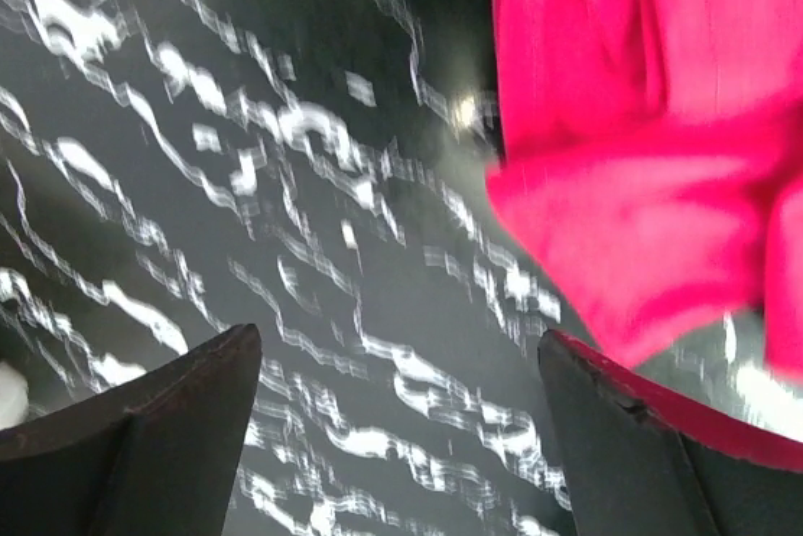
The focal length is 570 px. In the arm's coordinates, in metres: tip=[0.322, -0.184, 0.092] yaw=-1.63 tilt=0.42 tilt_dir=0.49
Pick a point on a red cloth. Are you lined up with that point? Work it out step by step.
Red cloth: at (682, 178)
Going straight down, the gripper lands at: (448, 222)
Gap right in the image ≈ 0.074 m
Gap up in the image ≈ 0.032 m
Image right, in the arm's axes = (cos(yaw), sin(yaw)) = (cos(-1.63), sin(-1.63)) = (-0.059, -0.998)
Image up, in the arm's axes = (-sin(yaw), cos(yaw)) = (0.998, -0.059)
Move = gap right · image right + gap up · image up = 0.074 · (-0.059, -0.998) + 0.032 · (0.998, -0.059) = (0.028, -0.076) m
New position = tip + move = (0.322, -0.184) + (0.028, -0.076) = (0.350, -0.260) m
Length of the move = √(0.028² + (-0.076)²) = 0.081 m
Lined up (within 0.02 m)? 0.081 ≥ 0.02, so no
